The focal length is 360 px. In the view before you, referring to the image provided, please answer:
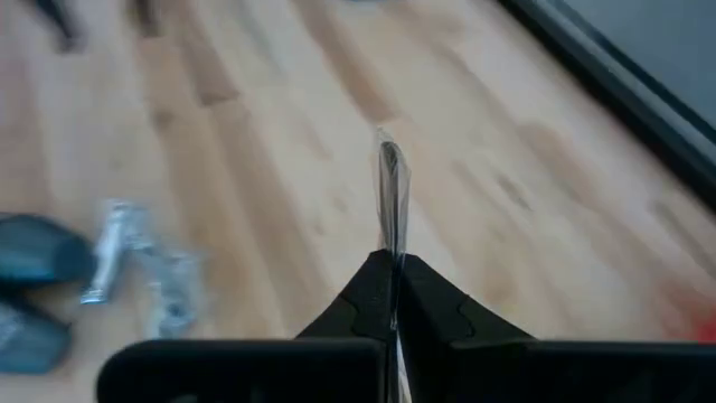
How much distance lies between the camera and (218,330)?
247 mm

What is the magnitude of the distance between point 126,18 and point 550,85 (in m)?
0.458

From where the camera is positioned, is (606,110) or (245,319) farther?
(606,110)

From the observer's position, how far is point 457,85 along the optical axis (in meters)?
0.367

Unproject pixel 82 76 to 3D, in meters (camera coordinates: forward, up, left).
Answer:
(0.351, 0.124, 0.267)

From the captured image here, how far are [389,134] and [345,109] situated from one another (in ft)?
0.167

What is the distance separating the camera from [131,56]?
366 millimetres

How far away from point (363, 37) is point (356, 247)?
24.3 cm

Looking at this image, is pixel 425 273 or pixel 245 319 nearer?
pixel 425 273

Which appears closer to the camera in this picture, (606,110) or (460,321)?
(460,321)

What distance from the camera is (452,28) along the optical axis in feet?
1.340

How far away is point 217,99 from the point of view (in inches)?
13.59

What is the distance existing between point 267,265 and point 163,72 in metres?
0.233

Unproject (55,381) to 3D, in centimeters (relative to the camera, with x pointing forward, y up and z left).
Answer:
(22.8, -11.2, 19.1)

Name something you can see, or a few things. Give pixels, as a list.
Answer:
- tube [391, 191]

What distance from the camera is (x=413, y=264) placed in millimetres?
95

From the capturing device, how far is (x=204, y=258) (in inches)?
10.67

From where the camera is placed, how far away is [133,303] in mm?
253
